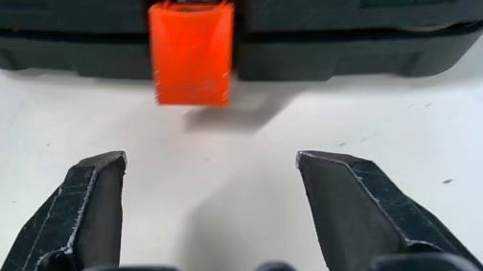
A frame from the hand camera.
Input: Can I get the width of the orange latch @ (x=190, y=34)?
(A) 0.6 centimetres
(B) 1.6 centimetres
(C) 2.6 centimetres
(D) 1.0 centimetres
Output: (C) 2.6 centimetres
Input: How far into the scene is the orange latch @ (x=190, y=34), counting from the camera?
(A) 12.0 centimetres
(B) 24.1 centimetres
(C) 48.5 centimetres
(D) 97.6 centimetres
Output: (A) 12.0 centimetres
